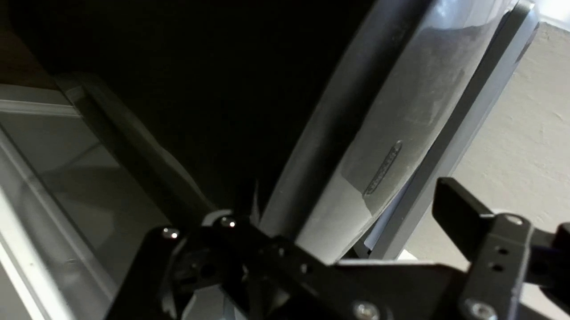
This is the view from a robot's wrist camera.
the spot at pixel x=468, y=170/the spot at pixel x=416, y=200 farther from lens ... The spot at pixel x=468, y=170
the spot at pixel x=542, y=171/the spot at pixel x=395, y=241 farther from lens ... The spot at pixel x=542, y=171
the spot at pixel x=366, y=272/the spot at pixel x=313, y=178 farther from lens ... The spot at pixel x=313, y=178
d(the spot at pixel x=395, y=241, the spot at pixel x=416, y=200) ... 2.9 inches
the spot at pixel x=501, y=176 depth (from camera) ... 25.6 inches
